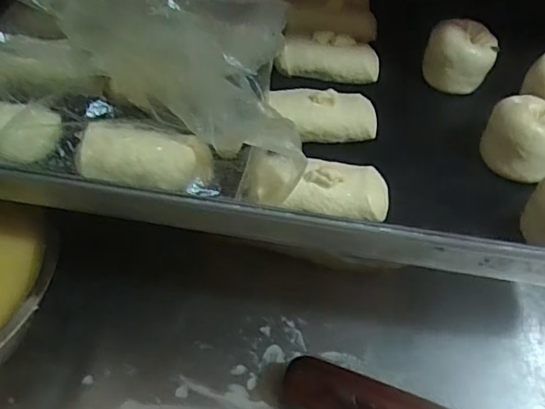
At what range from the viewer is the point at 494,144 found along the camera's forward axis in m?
0.420

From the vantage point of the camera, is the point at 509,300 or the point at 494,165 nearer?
the point at 494,165

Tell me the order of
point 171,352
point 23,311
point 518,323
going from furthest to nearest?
point 518,323, point 171,352, point 23,311

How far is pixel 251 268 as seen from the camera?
1.506ft

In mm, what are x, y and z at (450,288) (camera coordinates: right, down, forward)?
(156, 74, 480)

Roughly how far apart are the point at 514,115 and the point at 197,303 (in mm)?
283

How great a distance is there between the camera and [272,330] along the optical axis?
0.438 m

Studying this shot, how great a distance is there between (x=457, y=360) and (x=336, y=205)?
0.569 ft

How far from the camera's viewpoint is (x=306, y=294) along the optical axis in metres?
0.459

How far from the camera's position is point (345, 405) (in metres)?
0.363

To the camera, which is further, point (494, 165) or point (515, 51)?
point (515, 51)

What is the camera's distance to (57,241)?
1.307 ft

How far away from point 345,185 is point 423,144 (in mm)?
115

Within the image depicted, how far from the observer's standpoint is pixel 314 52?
483 mm

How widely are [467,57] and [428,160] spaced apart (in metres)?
0.109

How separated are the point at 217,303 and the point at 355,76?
234mm

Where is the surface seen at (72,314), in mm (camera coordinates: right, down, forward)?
(-148, 82, 406)

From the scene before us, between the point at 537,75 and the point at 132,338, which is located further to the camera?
the point at 537,75

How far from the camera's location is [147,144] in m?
0.374

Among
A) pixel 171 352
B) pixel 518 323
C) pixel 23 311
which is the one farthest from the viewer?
pixel 518 323

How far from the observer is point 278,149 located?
1.110 feet

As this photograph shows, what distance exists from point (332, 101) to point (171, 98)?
0.125m

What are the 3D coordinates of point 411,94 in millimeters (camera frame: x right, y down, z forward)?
(125, -98, 490)
